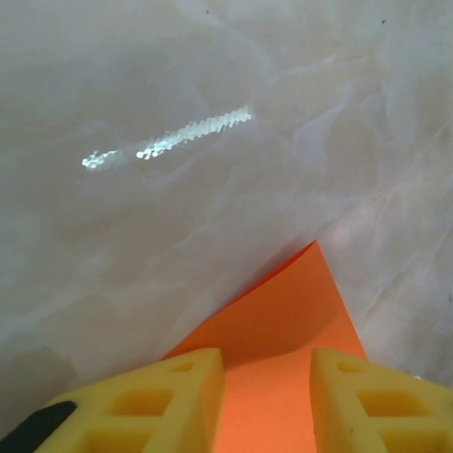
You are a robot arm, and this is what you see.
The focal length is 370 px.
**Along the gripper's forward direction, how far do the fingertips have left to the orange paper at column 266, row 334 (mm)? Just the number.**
8

